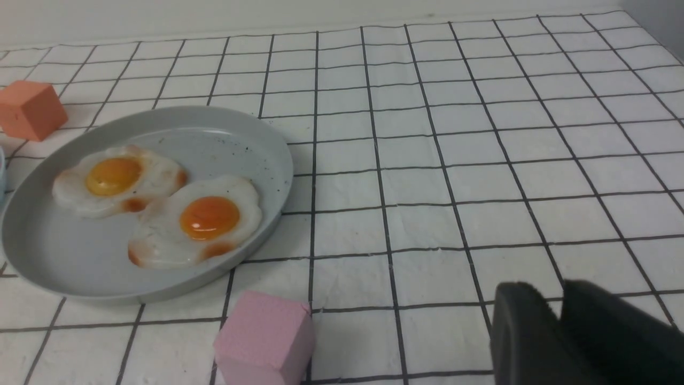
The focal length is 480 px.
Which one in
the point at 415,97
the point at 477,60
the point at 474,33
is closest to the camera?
the point at 415,97

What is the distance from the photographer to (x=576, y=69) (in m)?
0.45

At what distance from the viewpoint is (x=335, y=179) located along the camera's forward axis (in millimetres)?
351

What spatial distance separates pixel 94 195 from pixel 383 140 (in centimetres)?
21.2

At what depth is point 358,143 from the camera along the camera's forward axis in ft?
1.25

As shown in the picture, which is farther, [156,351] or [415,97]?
[415,97]

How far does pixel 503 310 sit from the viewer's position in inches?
3.92

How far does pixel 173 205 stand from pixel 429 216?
17.2 centimetres

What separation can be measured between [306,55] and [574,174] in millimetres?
280

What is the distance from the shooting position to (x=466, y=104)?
0.41 meters

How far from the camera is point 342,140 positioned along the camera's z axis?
15.12 inches

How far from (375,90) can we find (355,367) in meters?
0.27

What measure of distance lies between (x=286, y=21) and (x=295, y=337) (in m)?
0.40

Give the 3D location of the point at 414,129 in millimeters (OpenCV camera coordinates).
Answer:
(50, -58, 391)

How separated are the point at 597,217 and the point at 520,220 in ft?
0.16

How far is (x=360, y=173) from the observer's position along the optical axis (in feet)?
1.16

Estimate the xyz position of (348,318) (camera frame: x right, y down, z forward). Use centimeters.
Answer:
(-0.2, 6.4, 26.5)

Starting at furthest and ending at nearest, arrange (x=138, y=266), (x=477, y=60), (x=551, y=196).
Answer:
1. (x=477, y=60)
2. (x=551, y=196)
3. (x=138, y=266)

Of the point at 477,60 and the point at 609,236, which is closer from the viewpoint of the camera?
the point at 609,236

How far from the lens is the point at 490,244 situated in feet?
0.98

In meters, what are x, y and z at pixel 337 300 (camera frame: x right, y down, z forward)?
(-0.008, 0.056, 0.275)

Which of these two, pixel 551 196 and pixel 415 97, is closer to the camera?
pixel 551 196

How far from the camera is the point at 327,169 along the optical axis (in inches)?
14.14
